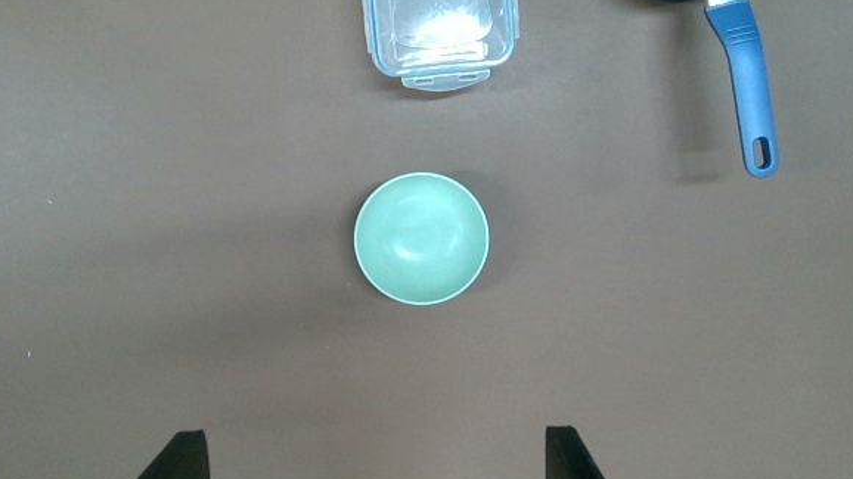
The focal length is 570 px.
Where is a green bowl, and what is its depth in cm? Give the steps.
Position in the image: (422, 235)
Edges: (354, 238), (489, 238)
Span in the image = 489 - 354 = 135 px
Actual span ≈ 14.1 cm
Distance from the camera = focal length * actual span / span in the image = 570 * 14.1 / 135 = 59.5 cm
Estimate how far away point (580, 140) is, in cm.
61.1
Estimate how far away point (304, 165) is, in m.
0.614
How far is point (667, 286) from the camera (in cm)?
63.3
